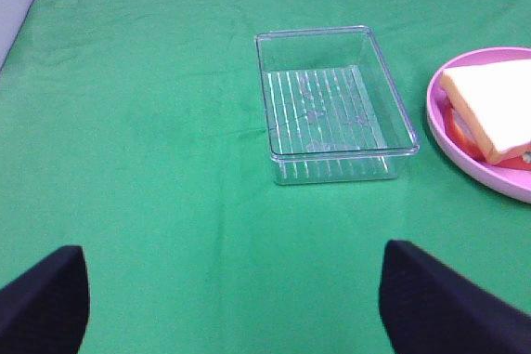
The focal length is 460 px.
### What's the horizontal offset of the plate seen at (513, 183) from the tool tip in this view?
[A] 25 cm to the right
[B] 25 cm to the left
A

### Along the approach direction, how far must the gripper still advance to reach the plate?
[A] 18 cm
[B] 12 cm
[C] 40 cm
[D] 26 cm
D

